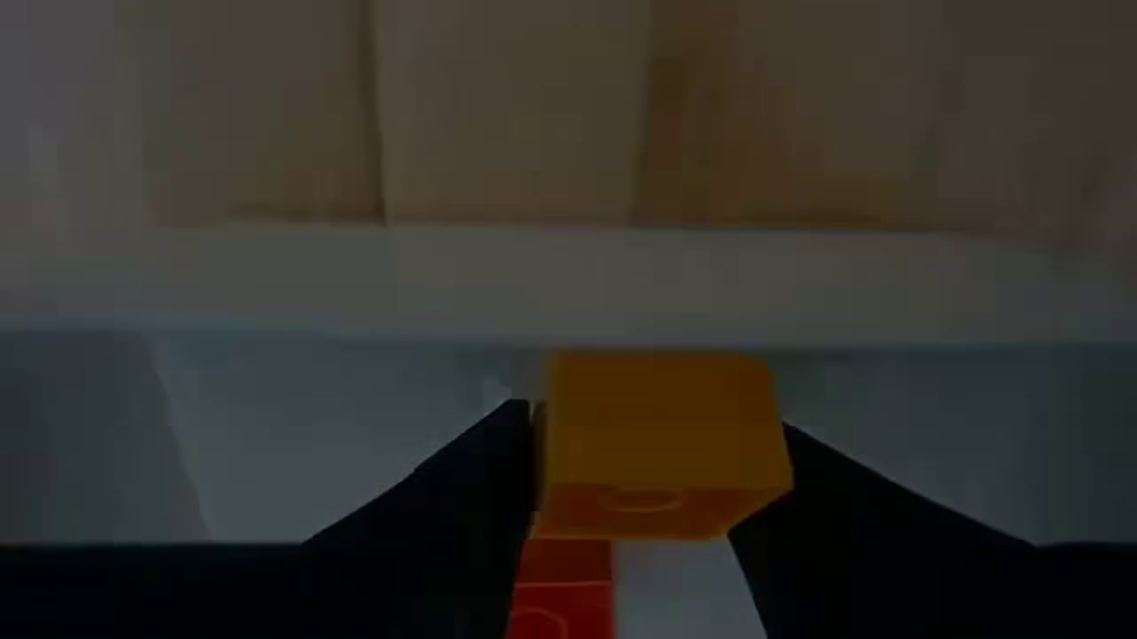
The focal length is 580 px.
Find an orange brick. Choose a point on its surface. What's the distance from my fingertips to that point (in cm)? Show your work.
Where the fingertips would meet: pixel (625, 425), depth ≈ 11.0 cm
Orange brick: pixel (661, 441), depth ≈ 7.3 cm
Ahead = object depth − fingertip depth = 7.3 − 11.0 = -3.7 cm
Right of the fingertips ≈ 0.1 cm
Down from the fingertips ≈ -0.4 cm
Total distance = √(ahead² + right² + down²) = √((-3.7)² + 0.1² + (-0.4)²) = 3.7 cm
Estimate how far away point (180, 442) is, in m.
0.14
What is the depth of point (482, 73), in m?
0.10
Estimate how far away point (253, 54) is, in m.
0.10
